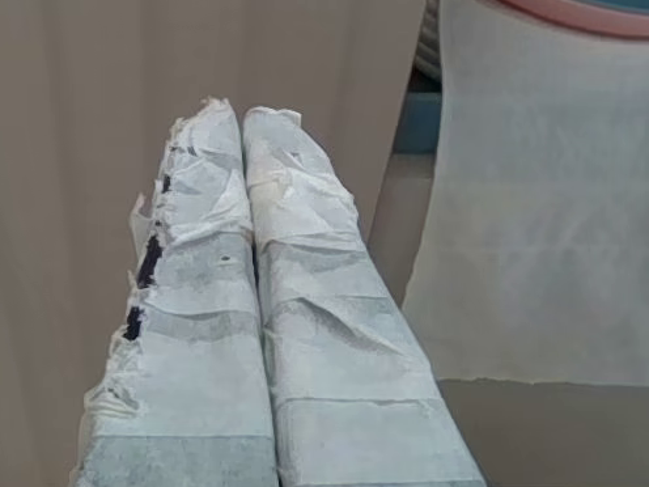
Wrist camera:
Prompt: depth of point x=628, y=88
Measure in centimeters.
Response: 46.6cm

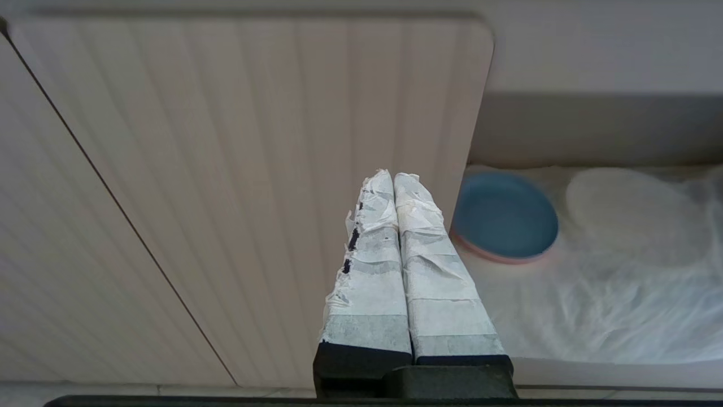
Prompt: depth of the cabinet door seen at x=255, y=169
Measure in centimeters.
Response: 38.6cm

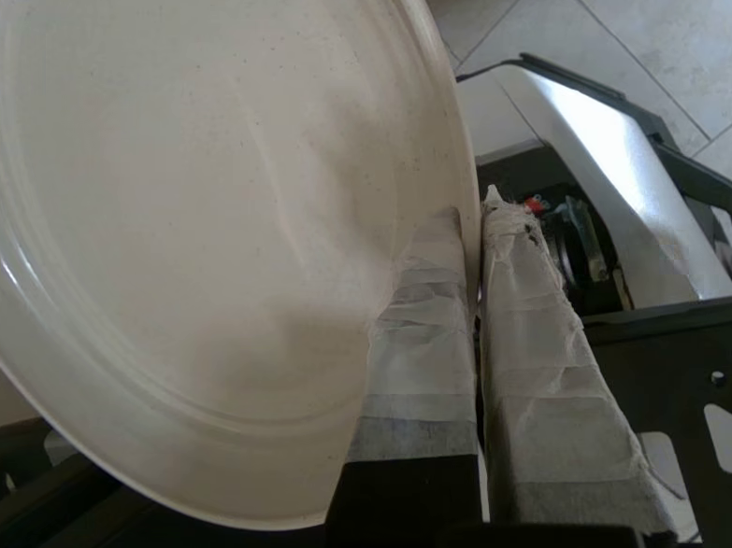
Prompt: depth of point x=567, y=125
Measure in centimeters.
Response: 61.5cm

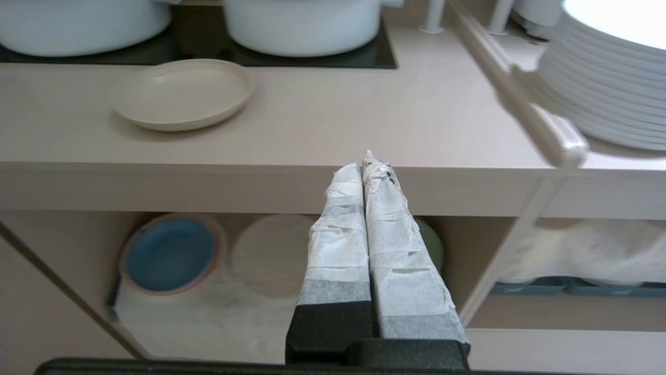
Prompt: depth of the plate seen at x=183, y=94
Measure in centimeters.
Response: 51.9cm

